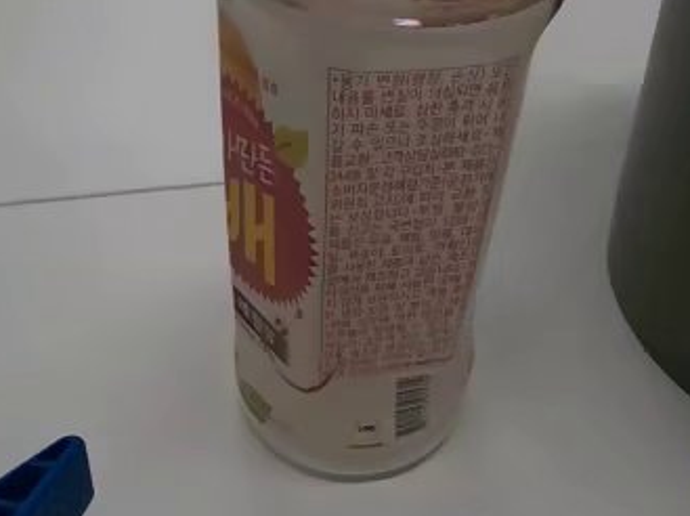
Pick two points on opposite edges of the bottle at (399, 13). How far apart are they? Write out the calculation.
Real size: about 6.1 cm
Edges: (217, 13), (554, 13)
Apparent size = 554 - 217 = 337 px
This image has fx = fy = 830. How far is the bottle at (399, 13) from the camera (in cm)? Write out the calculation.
Distance = focal length * real size / apparent size = 830 * 6.1 / 337 = 15.0 cm
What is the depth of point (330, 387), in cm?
19.9
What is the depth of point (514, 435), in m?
0.24
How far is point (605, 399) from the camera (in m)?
0.26
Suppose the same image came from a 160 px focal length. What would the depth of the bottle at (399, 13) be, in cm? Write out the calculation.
Distance = focal length * real size / apparent size = 160 * 6.1 / 337 = 2.9 cm
